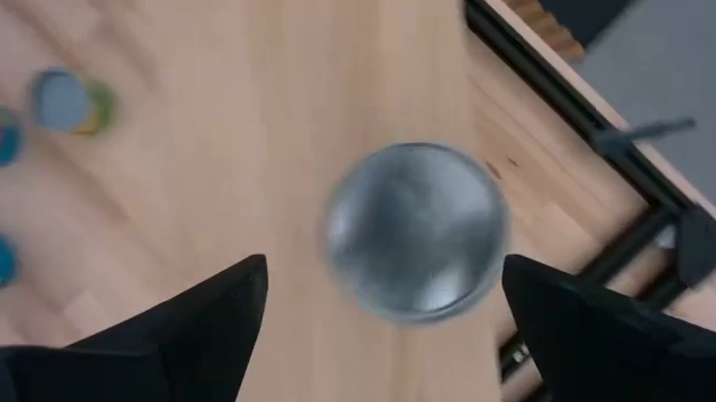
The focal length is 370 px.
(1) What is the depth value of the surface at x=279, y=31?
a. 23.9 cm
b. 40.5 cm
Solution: a
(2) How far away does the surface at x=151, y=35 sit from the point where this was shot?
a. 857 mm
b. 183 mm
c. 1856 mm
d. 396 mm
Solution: d
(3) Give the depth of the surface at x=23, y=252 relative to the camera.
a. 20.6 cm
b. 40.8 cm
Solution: b
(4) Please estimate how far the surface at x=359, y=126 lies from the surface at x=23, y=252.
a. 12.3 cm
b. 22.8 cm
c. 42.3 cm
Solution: c
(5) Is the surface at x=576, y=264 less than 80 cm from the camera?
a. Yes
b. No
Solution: a
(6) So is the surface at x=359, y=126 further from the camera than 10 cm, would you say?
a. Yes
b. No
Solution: a
